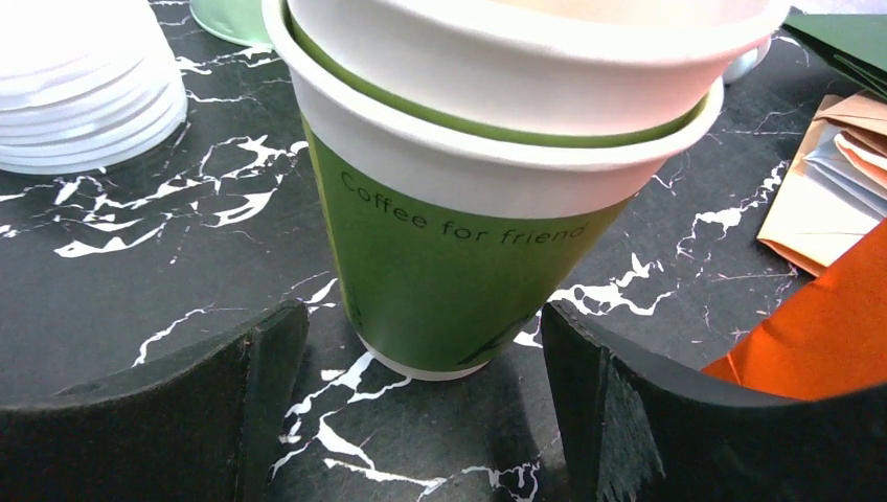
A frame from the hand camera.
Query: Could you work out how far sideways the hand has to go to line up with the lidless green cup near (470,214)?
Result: Right by 0.5in
